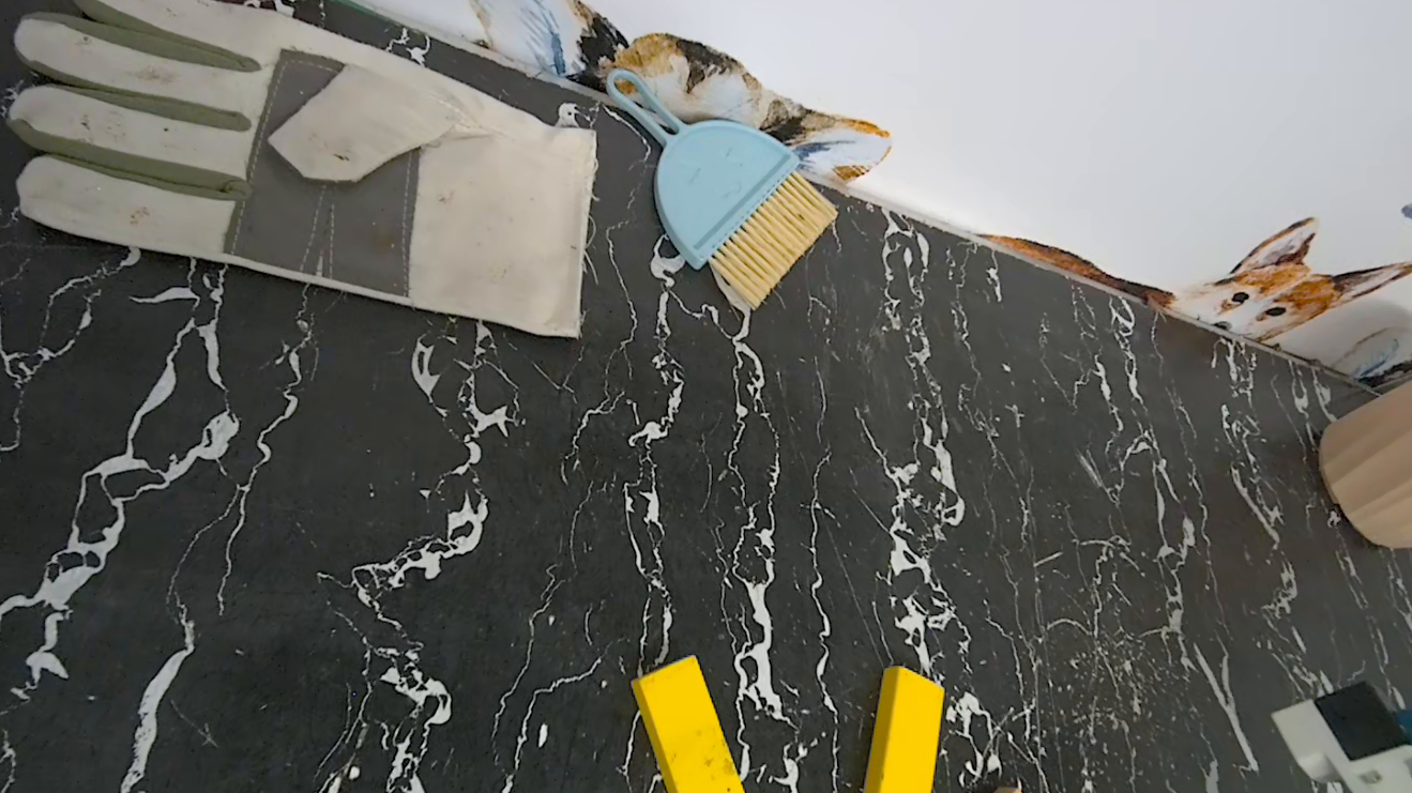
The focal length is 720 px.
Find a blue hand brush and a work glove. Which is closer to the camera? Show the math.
Blue hand brush: at (745, 214), depth ≈ 43.9 cm
Work glove: at (238, 138), depth ≈ 33.3 cm
Compare the depths: 33.3 < 43.9
Closer: work glove
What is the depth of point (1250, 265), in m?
0.58
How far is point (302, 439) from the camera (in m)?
0.31
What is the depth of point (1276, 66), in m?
0.43
